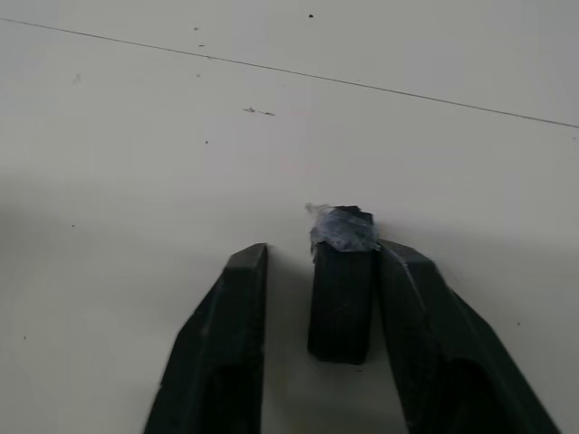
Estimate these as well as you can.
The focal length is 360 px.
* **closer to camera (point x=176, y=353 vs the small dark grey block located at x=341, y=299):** point x=176, y=353
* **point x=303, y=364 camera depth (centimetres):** 9.3
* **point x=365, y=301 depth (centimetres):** 8.7
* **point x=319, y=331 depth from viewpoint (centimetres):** 8.5
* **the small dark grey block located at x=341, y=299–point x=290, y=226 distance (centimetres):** 2.9
